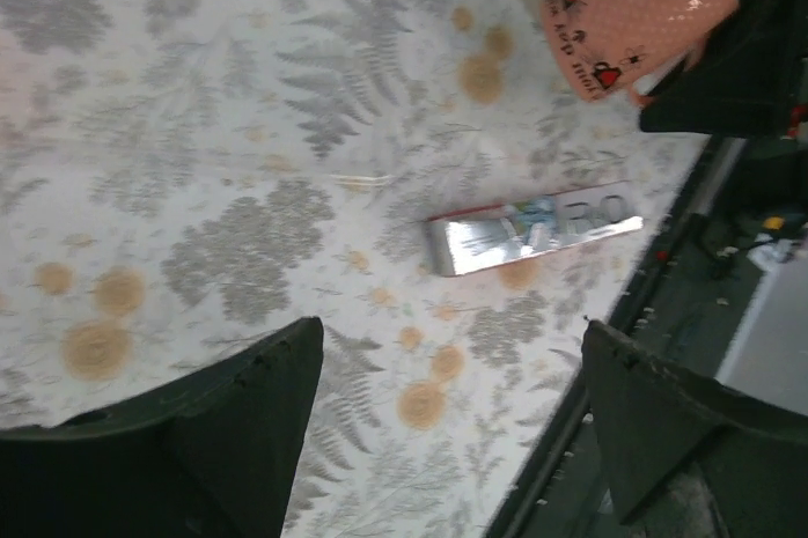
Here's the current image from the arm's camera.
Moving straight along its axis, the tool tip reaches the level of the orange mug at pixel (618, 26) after 17.8cm.
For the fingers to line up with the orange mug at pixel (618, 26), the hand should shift 8.6cm right.
